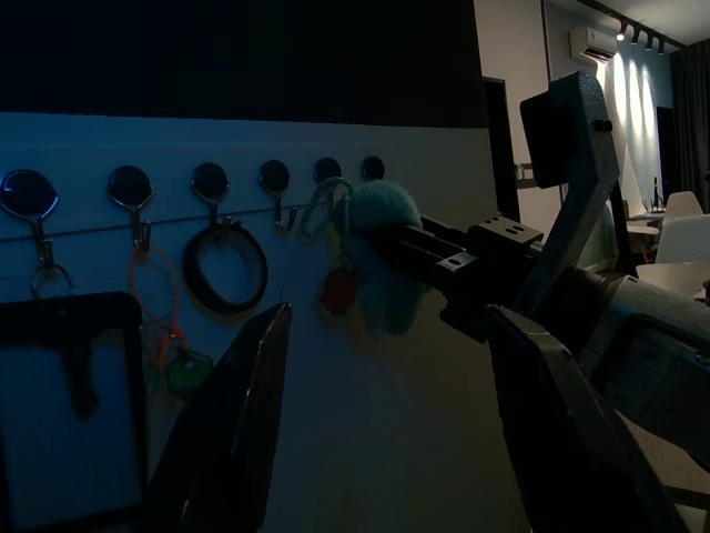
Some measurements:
1. How much distance separates the camera from point (183, 195)? Tell me briefly.
In camera coordinates, point (183, 195) has a depth of 24.6 cm.
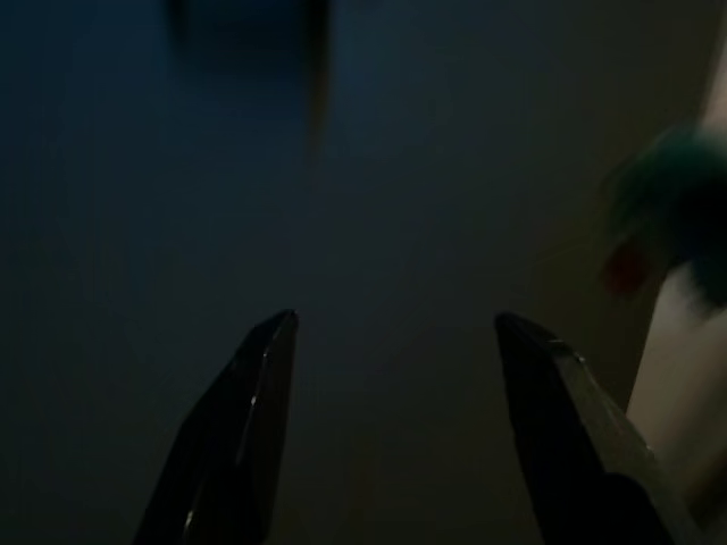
2. How much distance separates the camera from point (353, 97)? Tell me briefly.
In camera coordinates, point (353, 97) has a depth of 26.1 cm.
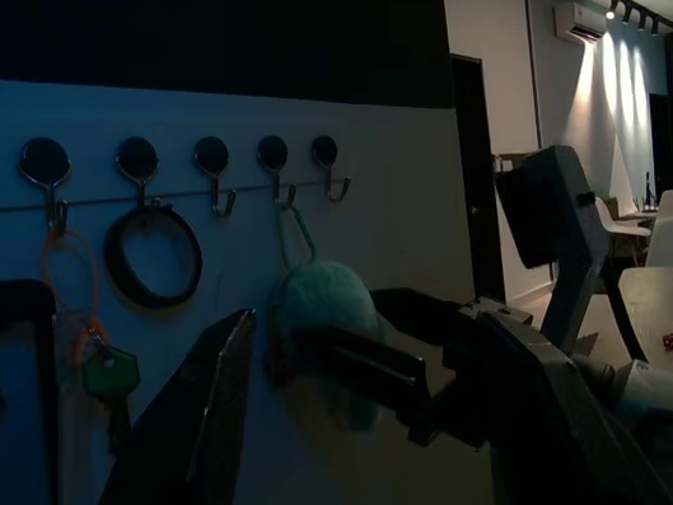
3. How much distance separates the camera from point (36, 188)? Tell me briefly.
In camera coordinates, point (36, 188) has a depth of 22.1 cm.
